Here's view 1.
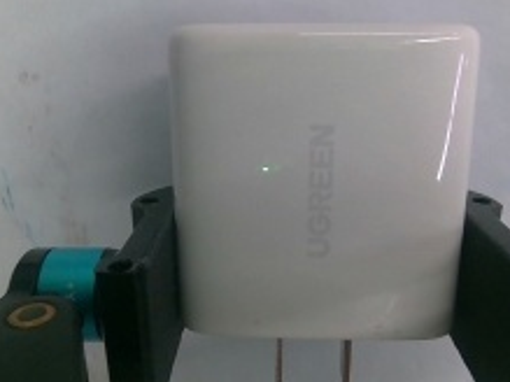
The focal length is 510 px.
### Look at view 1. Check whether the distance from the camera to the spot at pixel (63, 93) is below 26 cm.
Yes

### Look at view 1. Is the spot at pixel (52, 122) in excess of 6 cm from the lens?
Yes

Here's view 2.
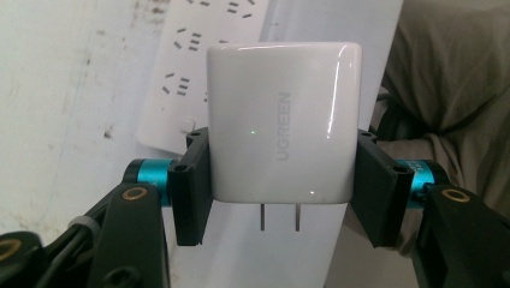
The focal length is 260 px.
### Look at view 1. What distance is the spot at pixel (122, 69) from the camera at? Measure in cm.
11.0 cm

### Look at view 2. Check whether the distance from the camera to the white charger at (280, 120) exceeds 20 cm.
No

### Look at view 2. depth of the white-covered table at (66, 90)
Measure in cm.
26.0 cm

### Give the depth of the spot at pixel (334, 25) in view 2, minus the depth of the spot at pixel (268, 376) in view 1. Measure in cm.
14.1 cm

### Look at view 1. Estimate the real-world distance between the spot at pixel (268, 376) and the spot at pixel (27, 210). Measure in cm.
7.1 cm

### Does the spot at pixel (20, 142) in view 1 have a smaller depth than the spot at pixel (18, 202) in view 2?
Yes

